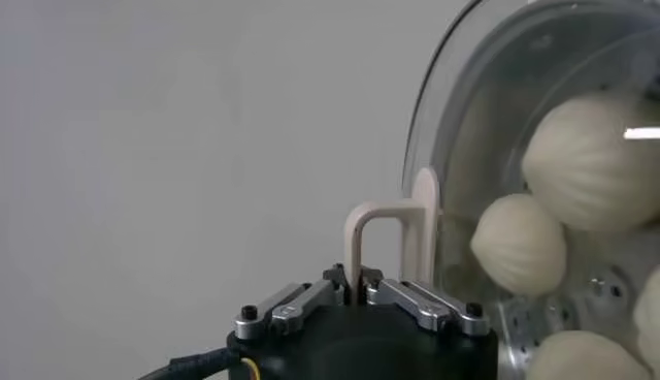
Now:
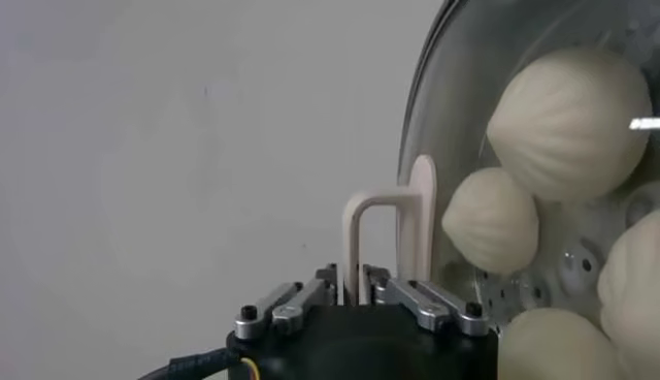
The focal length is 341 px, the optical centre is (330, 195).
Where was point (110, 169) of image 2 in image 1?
[148, 187]
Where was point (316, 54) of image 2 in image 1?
[346, 81]
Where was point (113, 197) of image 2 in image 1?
[150, 214]
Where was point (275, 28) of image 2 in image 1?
[309, 57]
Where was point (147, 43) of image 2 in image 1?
[188, 70]
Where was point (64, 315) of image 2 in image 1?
[97, 326]
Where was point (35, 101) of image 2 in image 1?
[82, 123]
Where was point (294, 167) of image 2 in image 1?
[323, 188]
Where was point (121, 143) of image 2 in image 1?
[159, 162]
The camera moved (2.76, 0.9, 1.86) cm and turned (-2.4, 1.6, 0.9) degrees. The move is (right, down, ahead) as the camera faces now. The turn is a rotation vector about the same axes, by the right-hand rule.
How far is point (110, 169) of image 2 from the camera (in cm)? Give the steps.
Match in image 1: (148, 187)
Lens distortion: small
Corrected for the turn = (148, 187) rotated by (2.4, -1.6, -0.9) degrees = (135, 175)
Disparity in x = 135 - 110 = 25 px
Pixels from centre = 135 - 330 = -195 px
Depth = (focal length · move right - pixels from centre · move ahead) / disparity = (341 · 2.76 - (-195) · 1.86) / 25 = (941.16 - (-362.7)) / 25 = 1303.86 / 25 = 52.2 cm
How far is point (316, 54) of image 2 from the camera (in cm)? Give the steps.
Match in image 1: (346, 81)
Lens distortion: small
Corrected for the turn = (346, 81) rotated by (2.4, -1.6, -0.9) degrees = (335, 65)
Disparity in x = 335 - 316 = 19 px
Pixels from centre = 335 - 330 = 5 px
Depth = (focal length · move right - pixels from centre · move ahead) / disparity = (341 · 2.76 - 5 · 1.86) / 19 = (941.16 - 9.3) / 19 = 931.86 / 19 = 49.0 cm
